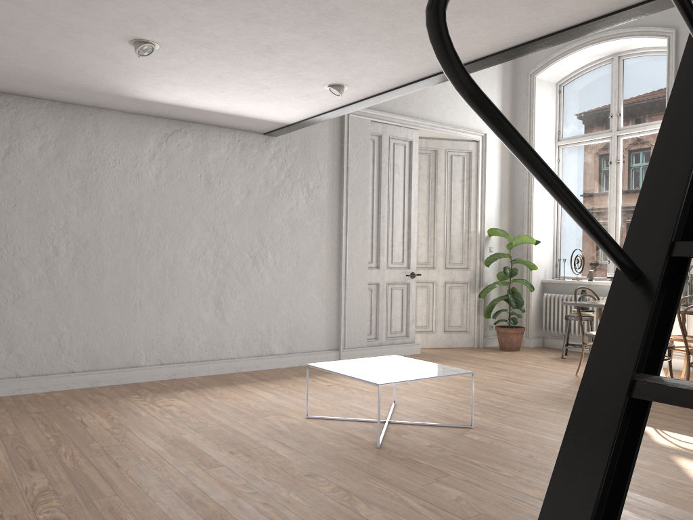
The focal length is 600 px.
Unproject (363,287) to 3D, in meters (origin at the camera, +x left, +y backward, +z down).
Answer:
(-0.19, -7.05, 0.26)

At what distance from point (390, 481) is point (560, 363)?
444cm

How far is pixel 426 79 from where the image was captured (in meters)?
4.26

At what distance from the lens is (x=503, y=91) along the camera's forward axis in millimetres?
8442

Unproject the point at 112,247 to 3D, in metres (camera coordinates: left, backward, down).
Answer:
(2.11, -5.39, -0.16)

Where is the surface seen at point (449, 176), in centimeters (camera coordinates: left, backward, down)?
(-139, -811, -120)

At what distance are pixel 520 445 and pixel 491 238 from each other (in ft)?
16.0

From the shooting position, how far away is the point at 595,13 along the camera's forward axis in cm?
314

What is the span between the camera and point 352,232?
6946 mm

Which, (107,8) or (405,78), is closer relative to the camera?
(107,8)

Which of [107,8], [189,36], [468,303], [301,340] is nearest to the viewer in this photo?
[107,8]

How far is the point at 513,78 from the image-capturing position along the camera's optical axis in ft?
28.1

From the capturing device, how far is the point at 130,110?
535 centimetres

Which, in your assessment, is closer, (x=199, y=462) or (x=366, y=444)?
(x=199, y=462)

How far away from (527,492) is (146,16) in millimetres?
3210

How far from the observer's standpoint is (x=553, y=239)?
8.55 m

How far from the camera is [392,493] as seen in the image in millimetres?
2973

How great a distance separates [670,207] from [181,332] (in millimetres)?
5274

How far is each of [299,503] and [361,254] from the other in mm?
4389

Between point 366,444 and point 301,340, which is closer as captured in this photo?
point 366,444

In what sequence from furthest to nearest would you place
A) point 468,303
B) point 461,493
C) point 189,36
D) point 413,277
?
point 468,303, point 413,277, point 189,36, point 461,493

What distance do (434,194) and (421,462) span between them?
513cm

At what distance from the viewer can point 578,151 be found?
8.29 metres
